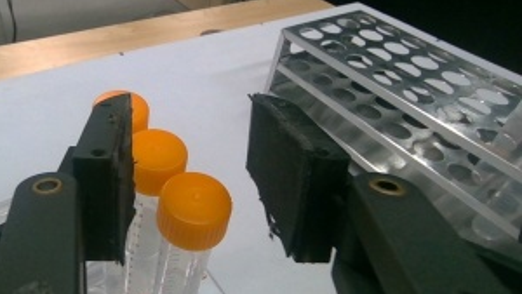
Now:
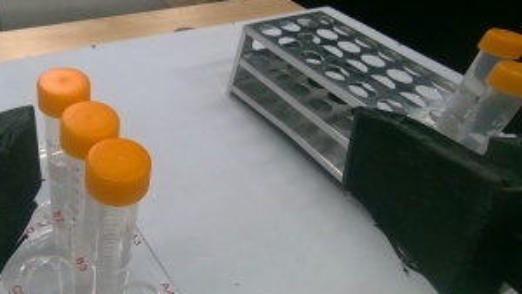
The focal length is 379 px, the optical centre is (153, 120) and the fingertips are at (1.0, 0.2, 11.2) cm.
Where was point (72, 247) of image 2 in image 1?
[131, 283]
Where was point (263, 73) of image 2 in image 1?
[303, 78]
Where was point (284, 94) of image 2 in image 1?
[327, 100]
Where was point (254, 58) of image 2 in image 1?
[292, 62]
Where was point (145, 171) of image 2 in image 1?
[225, 212]
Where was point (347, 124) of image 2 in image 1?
[399, 132]
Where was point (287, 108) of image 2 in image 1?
[325, 112]
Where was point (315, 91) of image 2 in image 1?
[362, 96]
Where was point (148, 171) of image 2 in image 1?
[228, 211]
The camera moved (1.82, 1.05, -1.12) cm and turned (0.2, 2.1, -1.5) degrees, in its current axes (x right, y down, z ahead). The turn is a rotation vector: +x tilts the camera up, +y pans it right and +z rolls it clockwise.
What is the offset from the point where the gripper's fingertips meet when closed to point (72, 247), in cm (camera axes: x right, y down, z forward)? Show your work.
In image 1: (131, 283)
Lens distortion: small
Without the rotation = (131, 283) rotated by (-0.2, -2.1, 1.5) degrees = (113, 284)
Disparity in x = 113 − 72 = 41 px
Pixels from centre = 113 − 153 = -40 px
Depth = (focal length × move right − pixels from centre × move ahead) ÷ disparity = (379 × 1.82 − (-40) × (-1.12)) ÷ 41 = (689.78 − 44.8) ÷ 41 = 644.98 ÷ 41 = 15.7 cm
Right of the camera = (x − centre x) × depth ÷ focal length = (72 − 153) × 15.7 ÷ 379 = -3.4 cm
Down from the camera = (y − centre y) × depth ÷ focal length = (247 − 120) × 15.7 ÷ 379 = 5.3 cm
Offset = (right, down, depth) − fingertips = (-3.4, 5.3, 15.7) − (1.0, 0.2, 11.2) = (-4.4, 5.1, 4.5) cm
Between the fingers? no
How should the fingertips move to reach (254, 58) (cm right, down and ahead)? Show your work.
In image 1: (292, 62)
Lens distortion: small
Without the rotation = (292, 62) rotated by (-0.2, -2.1, 1.5) degrees = (278, 68)
Disparity in x = 278 − 254 = 24 px
Pixels from centre = 278 − 153 = 125 px
Depth = (focal length × move right − pixels from centre × move ahead) ÷ disparity = (379 × 1.82 − 125 × (-1.12)) ÷ 24 = (689.78 − (-140)) ÷ 24 = 829.78 ÷ 24 = 34.6 cm
Right of the camera = (x − centre x) × depth ÷ focal length = (254 − 153) × 34.6 ÷ 379 = 9.2 cm
Down from the camera = (y − centre y) × depth ÷ focal length = (58 − 120) × 34.6 ÷ 379 = -5.7 cm
Offset = (right, down, depth) − fingertips = (9.2, -5.7, 34.6) − (1.0, 0.2, 11.2) = (8.2, -5.9, 23.4) cm
Between the fingers? no
